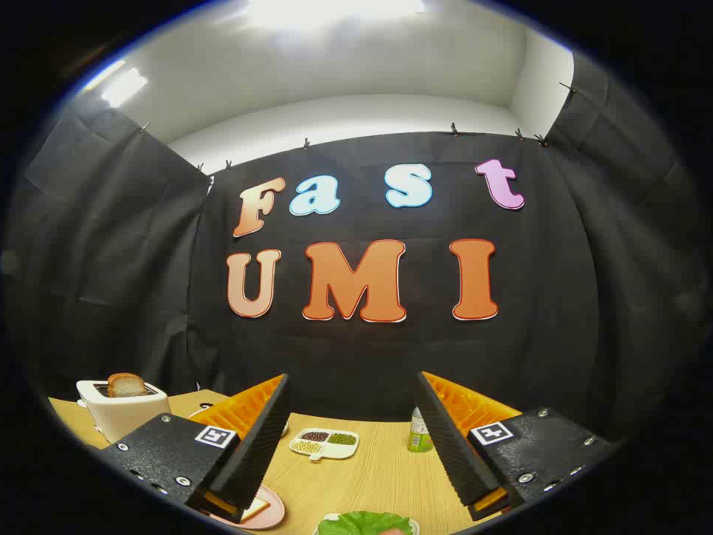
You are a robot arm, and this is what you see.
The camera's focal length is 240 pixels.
Q1. Find the depth of the small green bottle at (420, 435). Use centimetres. Use a full sentence.
A1. The camera is separated from the small green bottle at (420, 435) by 38.0 cm.

Q2. Can you estimate how far the point at (547, 287) is from the point at (486, 279) in centimetres? Use a full sentence.
A2. distance from the point at (486, 279) to the point at (547, 287) is roughly 25.8 cm

Q3. At what distance from the camera does the point at (486, 279) appear in centimetres? Use a full sentence.
A3. The distance between the camera and the point at (486, 279) comes out to 75.6 cm.

